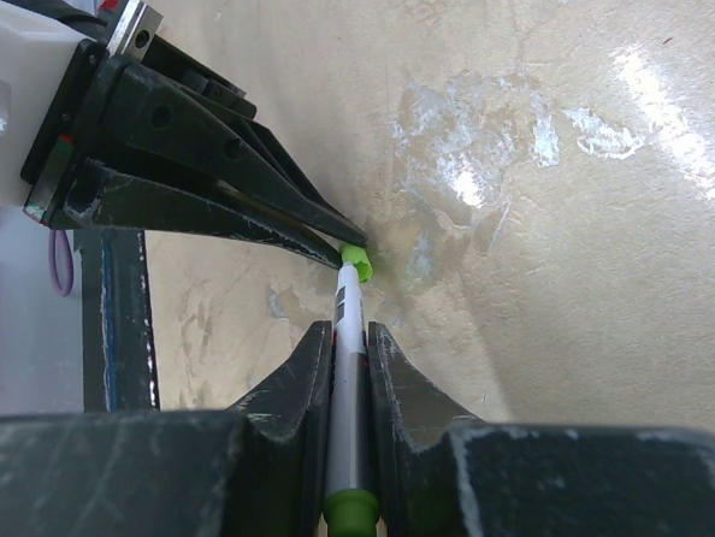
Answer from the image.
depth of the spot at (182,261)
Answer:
around 357 mm
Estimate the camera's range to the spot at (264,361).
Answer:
around 276 mm
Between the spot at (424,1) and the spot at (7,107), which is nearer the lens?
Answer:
the spot at (7,107)
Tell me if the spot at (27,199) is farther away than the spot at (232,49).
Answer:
nope
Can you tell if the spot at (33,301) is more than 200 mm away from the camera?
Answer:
yep
